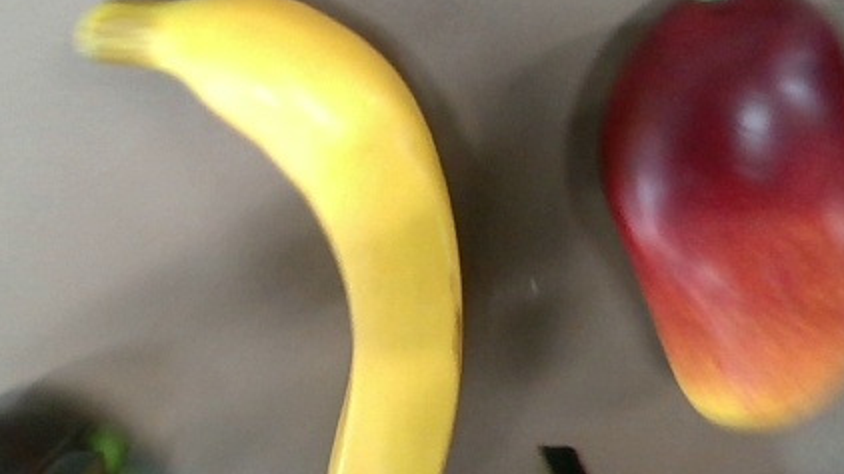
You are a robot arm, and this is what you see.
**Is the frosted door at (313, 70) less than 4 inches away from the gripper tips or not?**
Not visible

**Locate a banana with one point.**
(369, 231)

